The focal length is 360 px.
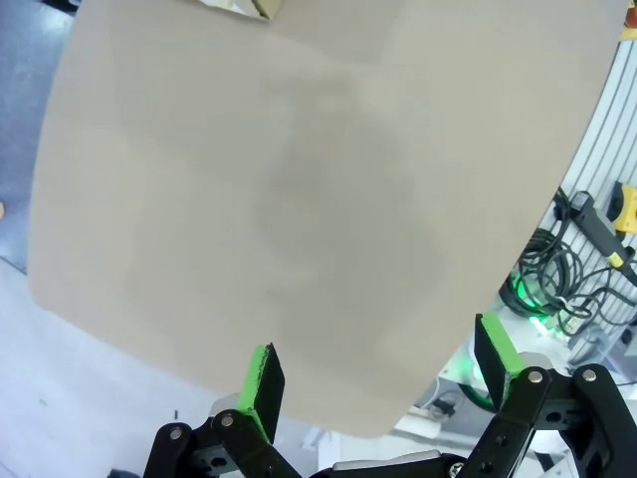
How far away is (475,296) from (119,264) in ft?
1.447

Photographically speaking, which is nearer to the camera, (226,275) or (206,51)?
(206,51)

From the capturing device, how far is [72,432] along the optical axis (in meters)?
1.882

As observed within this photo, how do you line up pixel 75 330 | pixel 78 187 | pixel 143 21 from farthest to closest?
pixel 75 330, pixel 78 187, pixel 143 21

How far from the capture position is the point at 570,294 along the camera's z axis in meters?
0.493

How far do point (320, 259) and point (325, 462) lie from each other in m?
1.622

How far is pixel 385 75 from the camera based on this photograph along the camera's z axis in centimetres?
32.5

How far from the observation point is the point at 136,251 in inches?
15.49

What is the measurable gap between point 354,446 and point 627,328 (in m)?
1.296

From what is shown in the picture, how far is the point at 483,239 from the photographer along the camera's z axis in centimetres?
39.0

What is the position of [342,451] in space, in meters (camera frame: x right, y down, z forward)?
(0.101, 0.952, 1.483)

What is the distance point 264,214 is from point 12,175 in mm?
1707

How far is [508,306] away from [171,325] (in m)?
0.507

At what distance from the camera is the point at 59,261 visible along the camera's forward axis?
399 millimetres

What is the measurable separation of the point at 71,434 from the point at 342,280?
2.692 meters

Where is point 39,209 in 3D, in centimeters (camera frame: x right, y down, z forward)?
(-37.1, -4.7, 37.2)

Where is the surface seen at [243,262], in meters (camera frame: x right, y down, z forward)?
(-0.087, 0.019, 0.399)

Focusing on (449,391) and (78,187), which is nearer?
(78,187)

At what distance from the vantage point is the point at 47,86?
3.664 ft

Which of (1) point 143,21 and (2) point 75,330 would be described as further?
(2) point 75,330

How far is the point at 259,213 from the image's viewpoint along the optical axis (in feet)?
1.241

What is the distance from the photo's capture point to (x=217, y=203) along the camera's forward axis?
0.374 meters

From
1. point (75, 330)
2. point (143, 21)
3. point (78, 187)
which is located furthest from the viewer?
point (75, 330)
